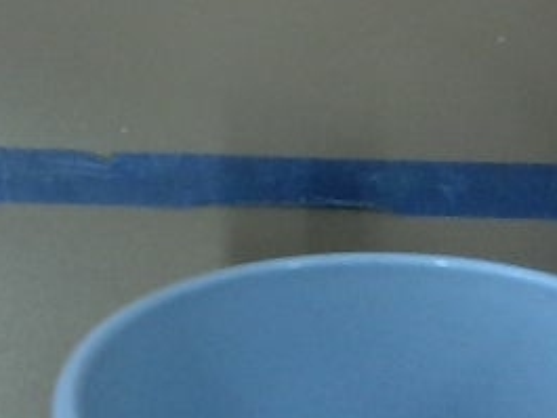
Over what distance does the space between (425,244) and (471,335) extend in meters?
0.02

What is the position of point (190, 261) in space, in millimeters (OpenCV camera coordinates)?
(-16, 9, 177)

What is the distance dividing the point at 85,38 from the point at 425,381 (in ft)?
0.27

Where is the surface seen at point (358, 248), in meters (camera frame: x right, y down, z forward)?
(0.014, 0.007, 0.176)

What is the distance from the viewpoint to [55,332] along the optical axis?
0.590ft

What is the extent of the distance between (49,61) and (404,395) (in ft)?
0.28

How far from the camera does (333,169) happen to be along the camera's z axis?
0.17 meters

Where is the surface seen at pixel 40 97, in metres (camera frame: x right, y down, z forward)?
(-0.042, -0.020, 0.173)

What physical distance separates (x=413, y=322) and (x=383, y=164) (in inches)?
1.11

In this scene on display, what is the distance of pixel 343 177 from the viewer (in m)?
0.17

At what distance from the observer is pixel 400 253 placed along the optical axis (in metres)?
0.17

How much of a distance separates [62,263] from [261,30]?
0.06 metres

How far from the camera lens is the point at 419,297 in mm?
168

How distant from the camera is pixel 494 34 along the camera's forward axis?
169mm

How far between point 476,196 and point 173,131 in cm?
5.5

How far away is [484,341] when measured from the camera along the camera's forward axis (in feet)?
0.54

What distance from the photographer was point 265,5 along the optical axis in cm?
16.9

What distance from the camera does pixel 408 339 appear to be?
0.17m
